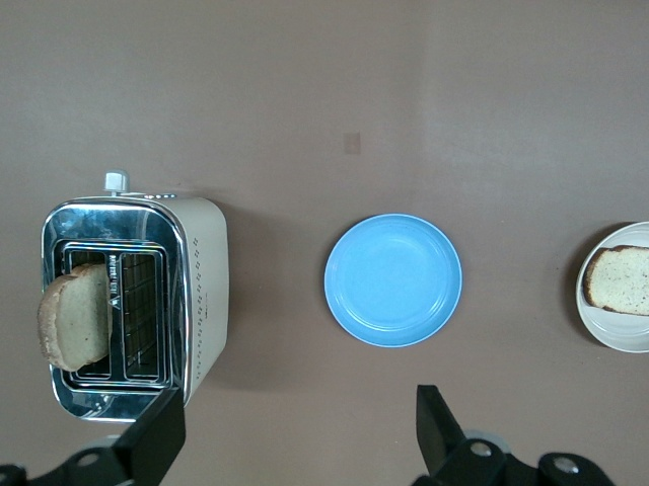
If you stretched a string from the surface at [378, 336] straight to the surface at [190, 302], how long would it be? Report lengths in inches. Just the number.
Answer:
11.5
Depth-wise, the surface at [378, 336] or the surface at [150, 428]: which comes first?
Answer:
surface at [150, 428]
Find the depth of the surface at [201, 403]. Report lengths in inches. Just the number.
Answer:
24.5
